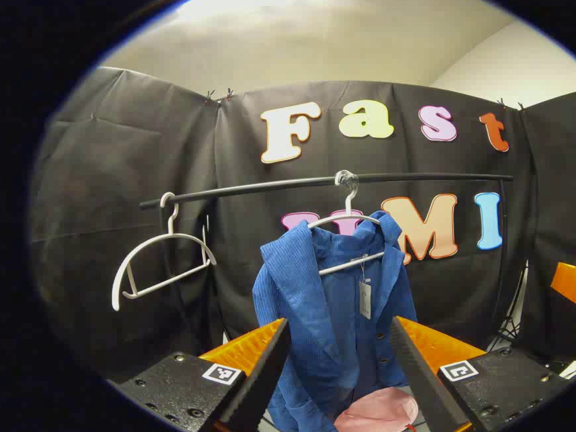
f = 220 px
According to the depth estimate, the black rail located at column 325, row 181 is 357 millimetres from the camera.
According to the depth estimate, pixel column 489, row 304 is 553 millimetres from the camera.
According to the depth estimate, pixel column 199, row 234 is 808 millimetres from the camera.
